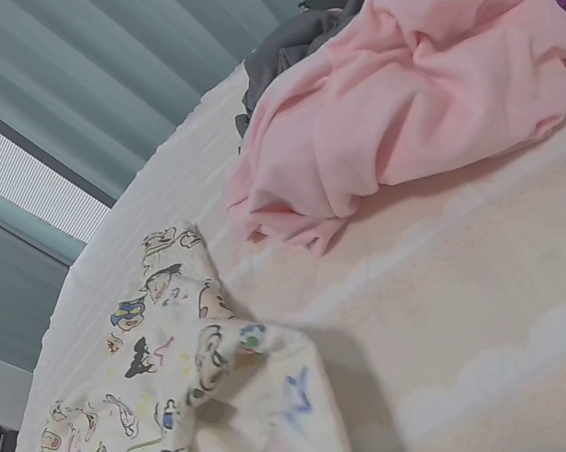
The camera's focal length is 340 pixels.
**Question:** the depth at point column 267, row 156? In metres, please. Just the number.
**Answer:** 0.189

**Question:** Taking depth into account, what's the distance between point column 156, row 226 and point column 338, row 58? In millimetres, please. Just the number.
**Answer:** 440

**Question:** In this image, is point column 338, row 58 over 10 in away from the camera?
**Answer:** no

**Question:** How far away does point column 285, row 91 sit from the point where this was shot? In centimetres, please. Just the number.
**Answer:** 19.1

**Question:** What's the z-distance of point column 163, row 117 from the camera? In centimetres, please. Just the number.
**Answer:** 148.1

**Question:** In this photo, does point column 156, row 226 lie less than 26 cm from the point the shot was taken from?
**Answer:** no

